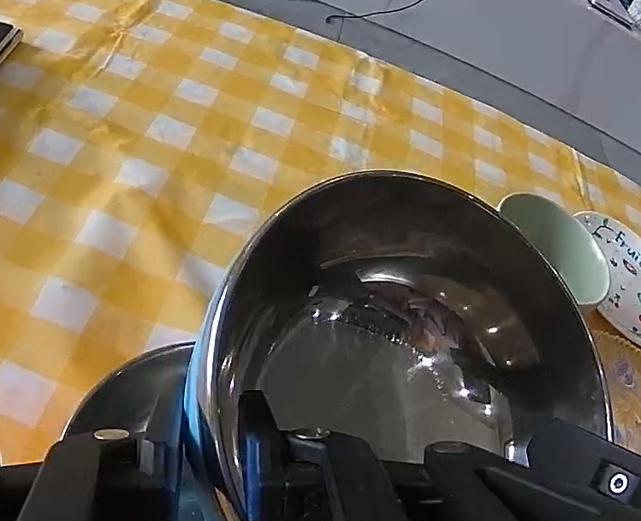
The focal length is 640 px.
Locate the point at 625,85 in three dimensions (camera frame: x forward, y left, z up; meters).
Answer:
(1.527, -0.828, 0.453)

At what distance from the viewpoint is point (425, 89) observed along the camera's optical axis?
580mm

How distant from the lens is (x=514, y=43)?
4.923ft

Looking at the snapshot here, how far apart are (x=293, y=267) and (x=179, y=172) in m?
0.25

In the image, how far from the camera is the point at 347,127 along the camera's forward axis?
1.611 ft

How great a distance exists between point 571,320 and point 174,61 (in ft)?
1.27

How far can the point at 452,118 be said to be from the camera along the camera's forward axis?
560 mm

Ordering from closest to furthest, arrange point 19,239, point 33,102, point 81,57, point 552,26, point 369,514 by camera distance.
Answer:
point 369,514 < point 19,239 < point 33,102 < point 81,57 < point 552,26

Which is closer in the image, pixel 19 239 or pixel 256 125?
pixel 19 239

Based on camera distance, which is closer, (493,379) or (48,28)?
(493,379)

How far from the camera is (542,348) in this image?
18.4 cm

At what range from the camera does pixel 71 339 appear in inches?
11.56

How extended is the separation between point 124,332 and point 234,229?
102 millimetres

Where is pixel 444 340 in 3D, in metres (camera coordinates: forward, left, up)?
(0.191, -0.038, -0.024)

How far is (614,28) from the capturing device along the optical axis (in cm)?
142.9

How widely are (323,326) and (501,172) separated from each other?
0.40 metres

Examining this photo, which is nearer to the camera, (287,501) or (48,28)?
(287,501)

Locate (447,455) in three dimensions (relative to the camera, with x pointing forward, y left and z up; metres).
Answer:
(0.100, -0.021, -0.032)

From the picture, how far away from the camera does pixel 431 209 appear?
0.18 meters

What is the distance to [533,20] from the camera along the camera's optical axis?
1.45 m

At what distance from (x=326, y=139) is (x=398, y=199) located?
0.30 meters

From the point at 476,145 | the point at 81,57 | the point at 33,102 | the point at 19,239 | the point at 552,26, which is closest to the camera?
the point at 19,239

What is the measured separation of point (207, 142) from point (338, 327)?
0.27m
